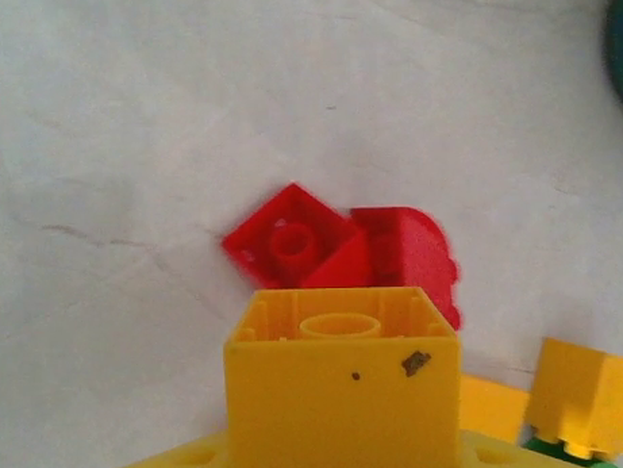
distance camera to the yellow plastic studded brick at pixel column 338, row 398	2.7 inches.
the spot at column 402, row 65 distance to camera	7.6 inches.
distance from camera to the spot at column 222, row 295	6.7 inches.
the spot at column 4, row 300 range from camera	5.8 inches.
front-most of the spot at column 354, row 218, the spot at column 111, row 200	The spot at column 111, row 200.
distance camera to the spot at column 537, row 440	8.6 inches.
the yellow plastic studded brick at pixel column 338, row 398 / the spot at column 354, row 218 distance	4.7 inches.
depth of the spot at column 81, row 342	6.1 inches.
